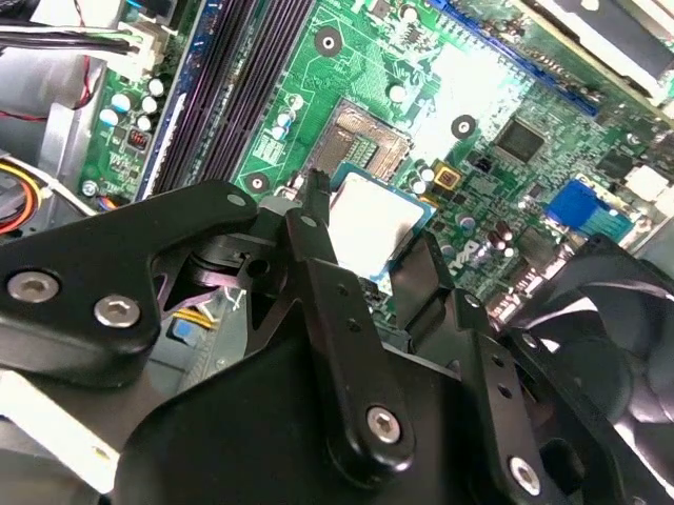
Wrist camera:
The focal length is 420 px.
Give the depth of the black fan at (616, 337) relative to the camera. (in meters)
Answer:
about 0.157 meters
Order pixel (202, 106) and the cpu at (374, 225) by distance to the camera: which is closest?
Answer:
the cpu at (374, 225)
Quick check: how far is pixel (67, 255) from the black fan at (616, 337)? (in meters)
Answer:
about 0.178 meters
